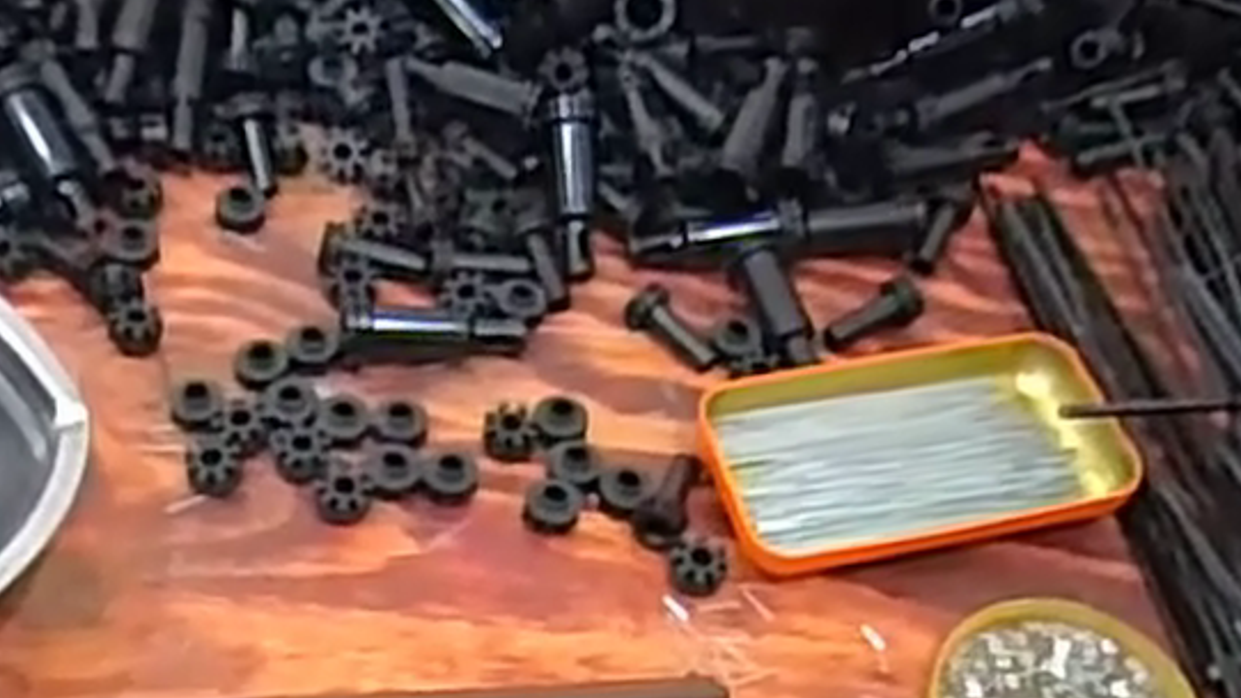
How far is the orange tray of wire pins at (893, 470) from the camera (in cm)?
57.8
